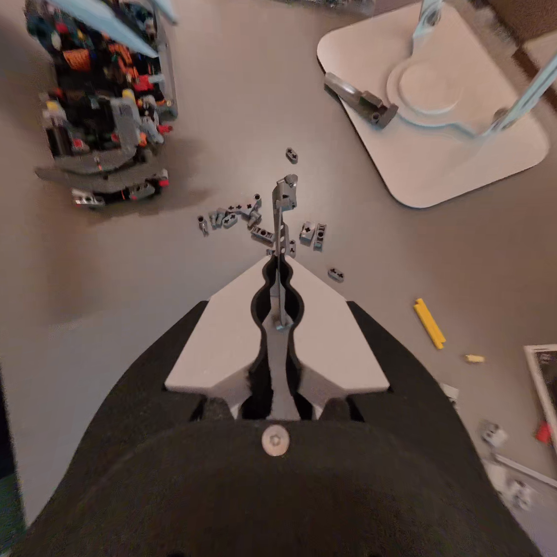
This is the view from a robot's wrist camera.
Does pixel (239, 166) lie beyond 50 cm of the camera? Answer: No.
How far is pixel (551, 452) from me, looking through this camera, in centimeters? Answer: 18.1
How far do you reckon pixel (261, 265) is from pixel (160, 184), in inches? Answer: 6.9
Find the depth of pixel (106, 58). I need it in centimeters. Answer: 21.3
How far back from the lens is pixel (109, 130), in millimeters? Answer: 206
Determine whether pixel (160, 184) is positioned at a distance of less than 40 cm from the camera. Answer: Yes.
